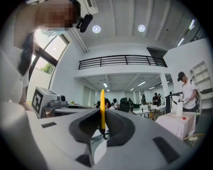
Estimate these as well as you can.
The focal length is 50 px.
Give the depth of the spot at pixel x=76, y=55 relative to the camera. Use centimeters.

271.8 cm

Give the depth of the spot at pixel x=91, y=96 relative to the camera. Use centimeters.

504.5 cm

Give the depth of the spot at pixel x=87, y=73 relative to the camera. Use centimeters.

263.3 cm

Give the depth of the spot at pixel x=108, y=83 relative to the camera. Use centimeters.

411.2 cm

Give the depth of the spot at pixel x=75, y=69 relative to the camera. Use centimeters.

283.2 cm

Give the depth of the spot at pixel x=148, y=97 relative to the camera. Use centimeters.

442.0 cm

